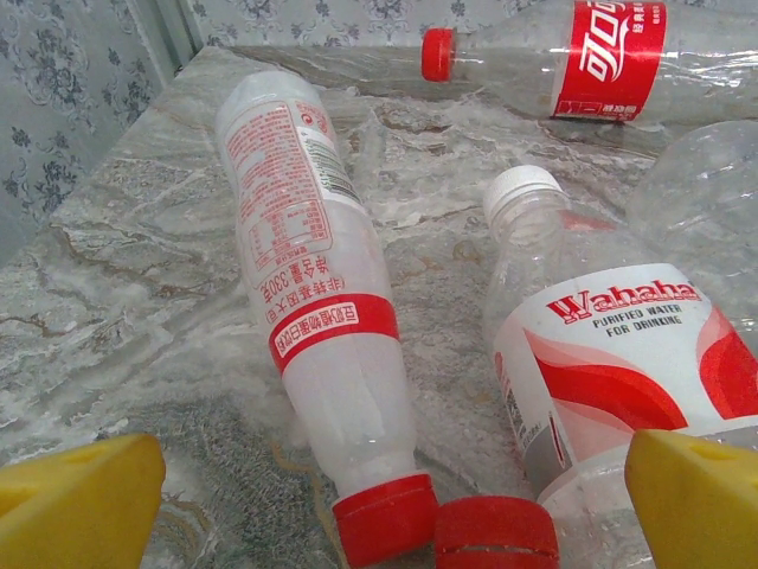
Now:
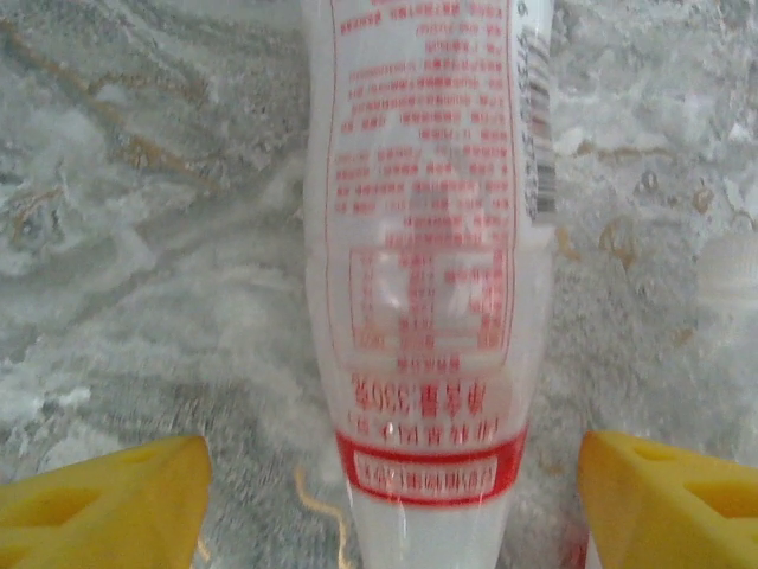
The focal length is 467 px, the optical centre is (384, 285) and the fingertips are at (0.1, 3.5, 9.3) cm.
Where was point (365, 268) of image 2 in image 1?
[254, 233]
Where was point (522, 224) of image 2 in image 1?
[322, 190]
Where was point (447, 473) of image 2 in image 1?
[321, 313]
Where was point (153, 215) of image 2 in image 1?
[172, 316]
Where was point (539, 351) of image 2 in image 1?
[368, 252]
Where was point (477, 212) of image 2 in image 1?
[297, 190]
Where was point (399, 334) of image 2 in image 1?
[273, 248]
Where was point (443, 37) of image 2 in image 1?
[270, 148]
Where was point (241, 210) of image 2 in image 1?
[222, 301]
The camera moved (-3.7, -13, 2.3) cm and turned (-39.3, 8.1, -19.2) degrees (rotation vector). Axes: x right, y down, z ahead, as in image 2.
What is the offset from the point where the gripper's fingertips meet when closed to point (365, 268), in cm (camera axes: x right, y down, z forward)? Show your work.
In image 1: (254, 233)
Lens distortion: small
With the camera's turn undone = (254, 233) rotated by (39.3, -8.1, 19.2) degrees = (207, -299)
Shift in y = -299 − 268 = -567 px
Pixels from centre = -299 − 285 = -584 px
Depth = (focal length × move down − pixels from centre × move ahead) ÷ shift = (467 × (-13) − (-584) × 2.3) ÷ (-567) = (-6071 − (-1343.2)) ÷ (-567) = -4727.8 ÷ (-567) = 8.3 cm
Right of the camera = (x − centre x) × depth ÷ focal length = (365 − 384) × 8.3 ÷ 467 = -0.3 cm
Down from the camera = (y − centre y) × depth ÷ focal length = (268 − 285) × 8.3 ÷ 467 = -0.3 cm
From the fingertips = (right, down, depth) − fingertips = (-0.3, -0.3, 8.3) − (0.1, 3.5, 9.3) = (-0.4, -3.8, -1.0) cm
Would closing now pinch that exact spot? no
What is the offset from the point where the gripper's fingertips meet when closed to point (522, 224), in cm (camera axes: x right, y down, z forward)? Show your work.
In image 1: (322, 190)
Lens distortion: small
With the camera's turn undone = (322, 190) rotated by (39.3, -8.1, 19.2) degrees = (329, -341)
Shift in y = -341 − 224 = -565 px
Pixels from centre = -341 − 285 = -626 px
Depth = (focal length × move down − pixels from centre × move ahead) ÷ shift = (467 × (-13) − (-626) × 2.3) ÷ (-565) = (-6071 − (-1439.8)) ÷ (-565) = -4631.2 ÷ (-565) = 8.2 cm
Right of the camera = (x − centre x) × depth ÷ focal length = (522 − 384) × 8.2 ÷ 467 = 2.4 cm
Down from the camera = (y − centre y) × depth ÷ focal length = (224 − 285) × 8.2 ÷ 467 = -1.1 cm
From the fingertips = (right, down, depth) − fingertips = (2.4, -1.1, 8.2) − (0.1, 3.5, 9.3) = (2.3, -4.6, -1.1) cm
Would closing now pinch that exact spot? no
